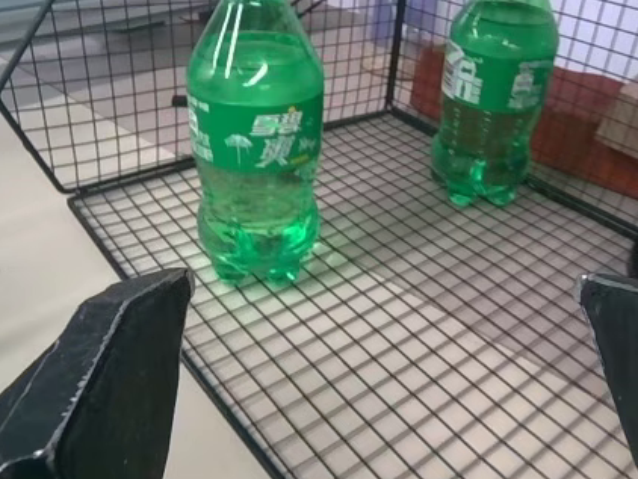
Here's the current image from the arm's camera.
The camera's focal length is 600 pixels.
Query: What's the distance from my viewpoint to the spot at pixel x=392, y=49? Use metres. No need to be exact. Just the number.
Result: 0.48
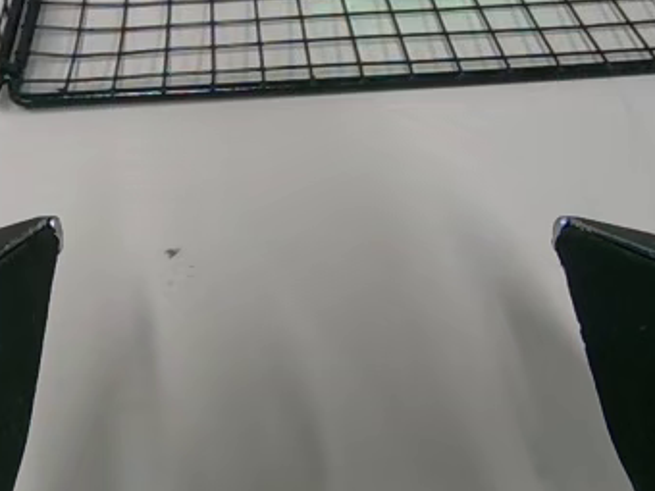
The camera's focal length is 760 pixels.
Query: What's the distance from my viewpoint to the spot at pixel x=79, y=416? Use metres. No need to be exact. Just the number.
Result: 0.14
